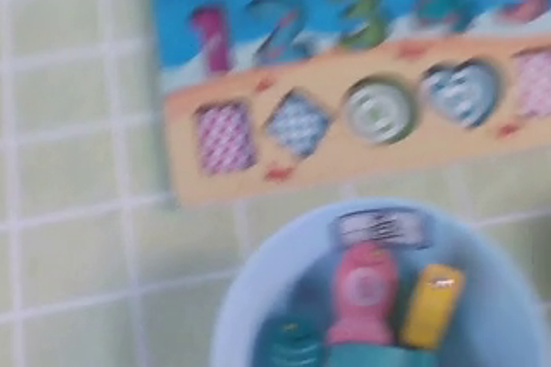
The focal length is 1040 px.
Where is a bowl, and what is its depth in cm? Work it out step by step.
Pixel: (234, 340)
Edges: (217, 320), (544, 320)
Size in pixels = 544 - 217 = 327 px
Physical size ≈ 11.7 cm
Distance from the camera = focal length × physical size / size in pixels = 1040 × 11.7 / 327 = 37.2 cm
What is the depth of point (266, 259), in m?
0.394
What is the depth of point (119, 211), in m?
0.449
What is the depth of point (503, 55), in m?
0.479
